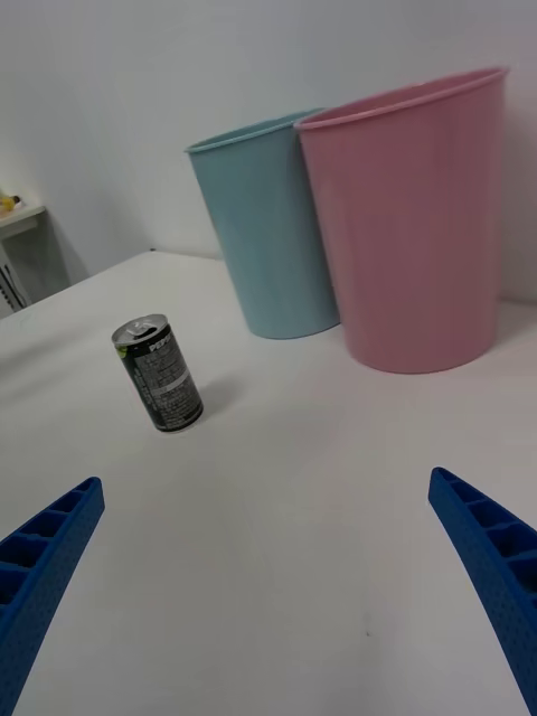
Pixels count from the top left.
**Question:** Do you know how wide the can at (151, 354) is? Report lengths in millimetres. Just the number.
**Answer:** 49

**Question:** Estimate the physical length of the can at (151, 354) from the picture. Report lengths in millimetres. Just the number.
**Answer:** 112

